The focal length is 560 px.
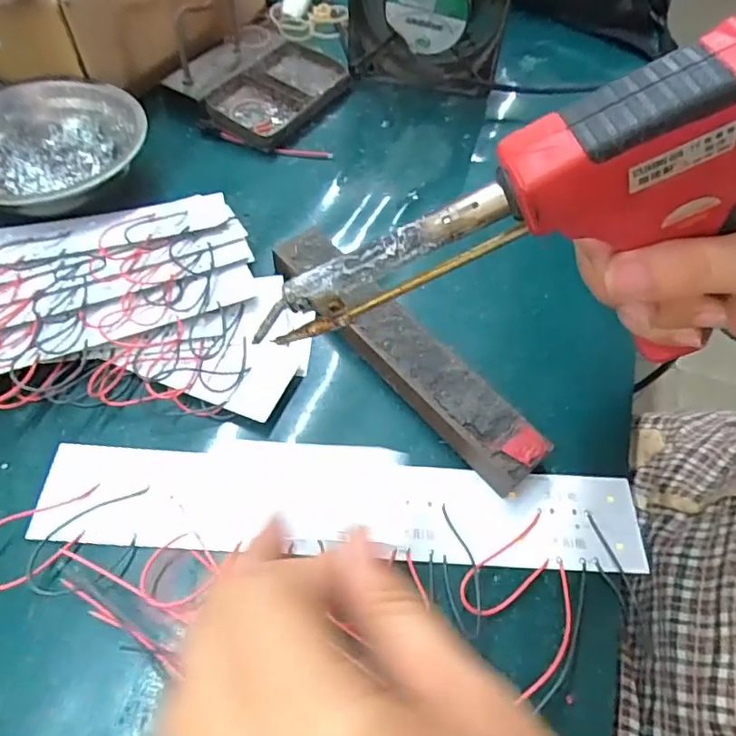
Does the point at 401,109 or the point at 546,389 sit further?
the point at 401,109

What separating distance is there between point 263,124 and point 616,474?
338mm

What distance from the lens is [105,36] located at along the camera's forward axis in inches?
15.07

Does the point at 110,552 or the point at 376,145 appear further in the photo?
the point at 376,145

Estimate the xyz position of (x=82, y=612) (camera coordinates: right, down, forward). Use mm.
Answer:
(-118, 101, 233)

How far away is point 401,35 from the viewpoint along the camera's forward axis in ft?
1.414

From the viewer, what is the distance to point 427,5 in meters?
0.408

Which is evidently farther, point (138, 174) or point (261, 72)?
point (261, 72)

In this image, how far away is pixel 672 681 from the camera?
0.871ft

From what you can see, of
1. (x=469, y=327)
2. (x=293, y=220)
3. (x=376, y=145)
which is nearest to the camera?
(x=469, y=327)

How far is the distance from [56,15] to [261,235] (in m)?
0.187

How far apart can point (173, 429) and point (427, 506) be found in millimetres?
133

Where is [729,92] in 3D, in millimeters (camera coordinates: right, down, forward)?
(101, -77, 157)

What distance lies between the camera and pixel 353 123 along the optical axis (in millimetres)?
433

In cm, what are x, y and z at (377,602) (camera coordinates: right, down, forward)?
(0.2, 6.0, 14.4)

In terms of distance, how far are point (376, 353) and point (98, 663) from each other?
0.183m

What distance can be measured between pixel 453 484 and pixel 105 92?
344 mm

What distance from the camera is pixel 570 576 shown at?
0.254m

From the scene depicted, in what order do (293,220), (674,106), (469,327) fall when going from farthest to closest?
1. (293,220)
2. (469,327)
3. (674,106)

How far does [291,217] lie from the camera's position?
14.82 inches

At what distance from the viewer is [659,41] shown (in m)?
0.525

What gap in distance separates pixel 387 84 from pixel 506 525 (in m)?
0.368

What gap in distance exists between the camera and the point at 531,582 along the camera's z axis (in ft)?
0.820
